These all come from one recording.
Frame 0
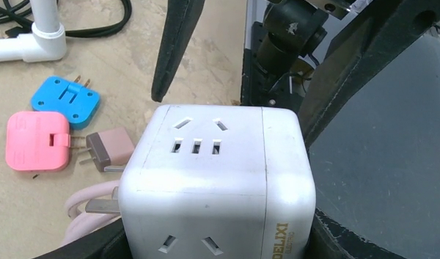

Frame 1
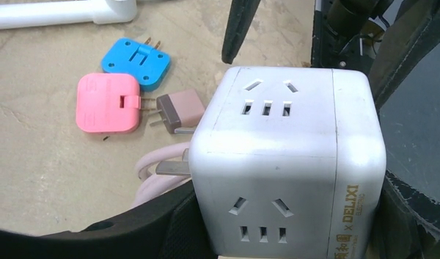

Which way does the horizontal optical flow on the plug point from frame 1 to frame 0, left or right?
left

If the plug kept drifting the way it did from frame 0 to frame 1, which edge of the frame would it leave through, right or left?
right

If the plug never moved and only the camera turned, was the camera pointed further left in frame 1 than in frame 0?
yes

